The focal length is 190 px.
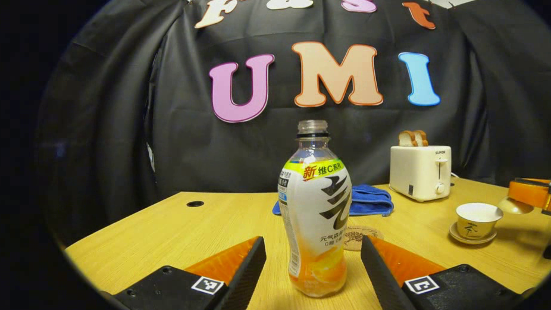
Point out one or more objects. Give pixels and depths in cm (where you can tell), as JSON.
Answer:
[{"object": "blue cloth", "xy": [371, 200], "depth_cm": 37.6}, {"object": "white teacup", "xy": [478, 219]}, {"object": "wooden table", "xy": [172, 229], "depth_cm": 34.3}, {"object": "white toaster", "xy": [420, 172], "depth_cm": 37.4}, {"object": "clear water bottle", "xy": [315, 212]}, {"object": "lid", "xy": [516, 207]}]

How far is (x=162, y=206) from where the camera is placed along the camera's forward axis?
49.9 cm

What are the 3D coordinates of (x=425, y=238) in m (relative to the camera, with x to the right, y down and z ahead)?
(0.240, 0.164, 0.214)

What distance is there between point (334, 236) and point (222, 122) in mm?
688

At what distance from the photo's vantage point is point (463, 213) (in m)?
0.18

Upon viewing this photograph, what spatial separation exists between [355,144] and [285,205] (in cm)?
61.3

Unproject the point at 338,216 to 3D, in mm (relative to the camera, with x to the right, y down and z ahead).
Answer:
(45, 52, 128)

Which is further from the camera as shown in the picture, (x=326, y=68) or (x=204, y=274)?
(x=326, y=68)

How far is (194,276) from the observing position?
7.6 cm

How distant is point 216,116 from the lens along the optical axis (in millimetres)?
732

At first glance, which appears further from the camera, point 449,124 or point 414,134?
point 449,124

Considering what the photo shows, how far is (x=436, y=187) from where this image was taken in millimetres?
349

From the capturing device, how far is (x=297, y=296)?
6.16 inches

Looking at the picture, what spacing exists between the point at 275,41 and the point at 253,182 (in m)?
0.68

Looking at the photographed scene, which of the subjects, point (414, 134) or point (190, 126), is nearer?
point (414, 134)

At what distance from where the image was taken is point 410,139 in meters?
0.45

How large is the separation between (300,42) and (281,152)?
20.94 inches

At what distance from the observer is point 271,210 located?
1.537ft
